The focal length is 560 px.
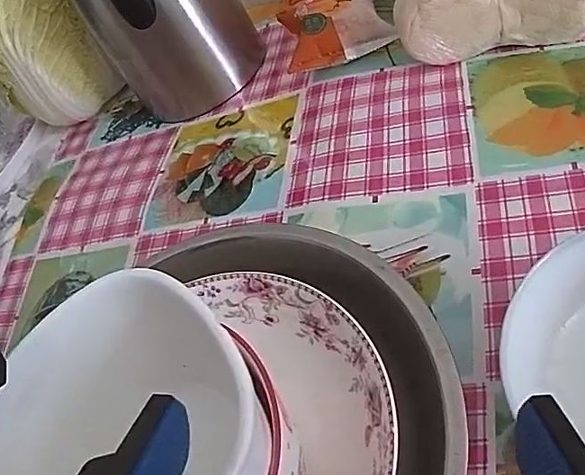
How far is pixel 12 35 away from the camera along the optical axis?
44.3cm

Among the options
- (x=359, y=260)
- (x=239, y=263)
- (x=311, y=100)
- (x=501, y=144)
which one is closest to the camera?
(x=359, y=260)

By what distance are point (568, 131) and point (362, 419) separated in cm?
21.6

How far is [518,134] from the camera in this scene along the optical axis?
320 millimetres

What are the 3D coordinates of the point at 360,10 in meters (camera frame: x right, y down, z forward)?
(0.051, -0.180, 0.409)

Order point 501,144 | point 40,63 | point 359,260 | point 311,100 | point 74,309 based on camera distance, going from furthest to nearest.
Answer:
1. point 40,63
2. point 311,100
3. point 501,144
4. point 359,260
5. point 74,309

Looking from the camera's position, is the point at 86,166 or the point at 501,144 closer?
the point at 501,144

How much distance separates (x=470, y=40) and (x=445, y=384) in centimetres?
26.7

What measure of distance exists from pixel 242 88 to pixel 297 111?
3.26 inches

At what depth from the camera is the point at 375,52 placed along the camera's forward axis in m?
0.427

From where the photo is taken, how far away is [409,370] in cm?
20.7

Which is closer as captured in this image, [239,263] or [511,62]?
[239,263]

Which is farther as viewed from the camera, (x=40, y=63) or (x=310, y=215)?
(x=40, y=63)

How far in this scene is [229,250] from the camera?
0.287 m

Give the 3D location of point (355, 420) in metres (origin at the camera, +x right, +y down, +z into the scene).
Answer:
(0.026, 0.078, 0.224)

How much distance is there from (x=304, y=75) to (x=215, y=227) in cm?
15.5

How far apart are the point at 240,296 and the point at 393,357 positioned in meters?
0.091

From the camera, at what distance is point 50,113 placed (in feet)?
1.717

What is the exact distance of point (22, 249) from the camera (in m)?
0.479

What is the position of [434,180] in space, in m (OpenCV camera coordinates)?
(0.086, -0.035, 0.330)

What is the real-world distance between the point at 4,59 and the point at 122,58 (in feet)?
0.447

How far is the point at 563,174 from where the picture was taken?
29.3cm

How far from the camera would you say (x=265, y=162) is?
1.317 ft
